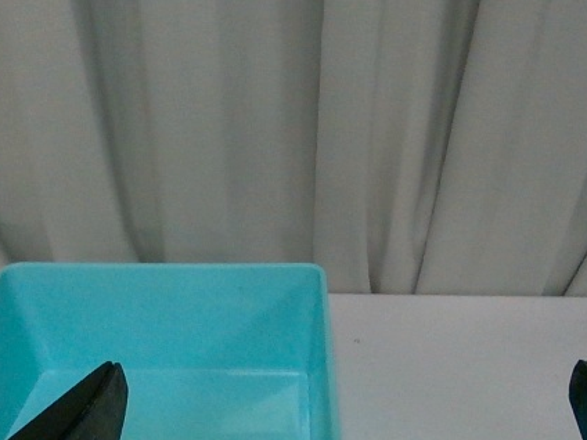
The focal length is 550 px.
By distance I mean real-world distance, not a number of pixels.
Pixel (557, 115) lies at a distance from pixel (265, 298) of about 0.277m.
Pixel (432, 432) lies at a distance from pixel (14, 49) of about 0.428m.
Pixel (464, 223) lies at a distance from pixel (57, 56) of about 0.370m.
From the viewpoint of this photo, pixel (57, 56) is 0.427m away.
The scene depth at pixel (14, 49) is 0.425m.
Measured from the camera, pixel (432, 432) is 0.401m away.
